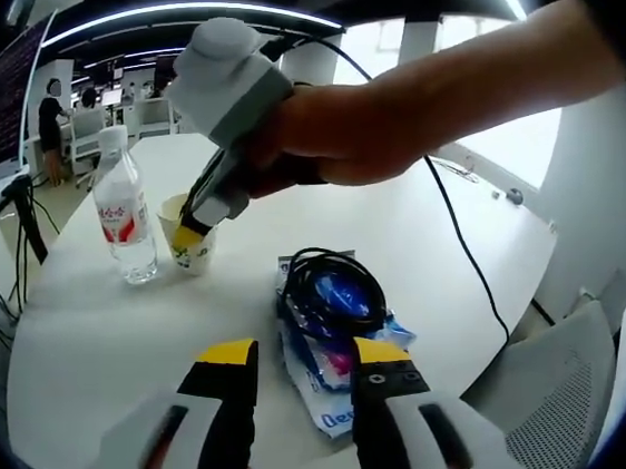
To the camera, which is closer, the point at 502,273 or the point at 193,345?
the point at 193,345

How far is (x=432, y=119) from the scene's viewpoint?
10.2 centimetres

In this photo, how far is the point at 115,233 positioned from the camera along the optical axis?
0.170 metres

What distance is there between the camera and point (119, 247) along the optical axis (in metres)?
0.181

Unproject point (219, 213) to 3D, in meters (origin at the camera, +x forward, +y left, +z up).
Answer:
(0.166, 0.069, 0.016)

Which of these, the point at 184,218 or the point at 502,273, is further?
the point at 502,273

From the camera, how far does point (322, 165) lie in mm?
163

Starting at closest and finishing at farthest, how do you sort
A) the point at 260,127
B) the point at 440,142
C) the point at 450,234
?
1. the point at 440,142
2. the point at 260,127
3. the point at 450,234

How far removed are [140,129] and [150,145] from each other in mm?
1925

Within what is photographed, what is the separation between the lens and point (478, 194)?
3.147ft

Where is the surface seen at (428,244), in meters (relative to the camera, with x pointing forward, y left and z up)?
(0.416, -0.222, -0.018)

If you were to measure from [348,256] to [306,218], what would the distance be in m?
0.139

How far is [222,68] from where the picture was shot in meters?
0.101

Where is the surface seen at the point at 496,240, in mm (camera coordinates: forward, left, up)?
(523, -526, -13)

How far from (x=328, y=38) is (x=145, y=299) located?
19.530ft

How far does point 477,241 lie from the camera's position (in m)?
0.485

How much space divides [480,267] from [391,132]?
0.419 metres

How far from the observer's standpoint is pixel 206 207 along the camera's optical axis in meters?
0.161

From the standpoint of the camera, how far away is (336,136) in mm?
119

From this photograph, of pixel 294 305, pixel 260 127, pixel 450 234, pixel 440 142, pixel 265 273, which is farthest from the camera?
pixel 450 234

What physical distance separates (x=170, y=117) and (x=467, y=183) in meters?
2.731

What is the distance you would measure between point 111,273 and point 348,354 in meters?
0.293
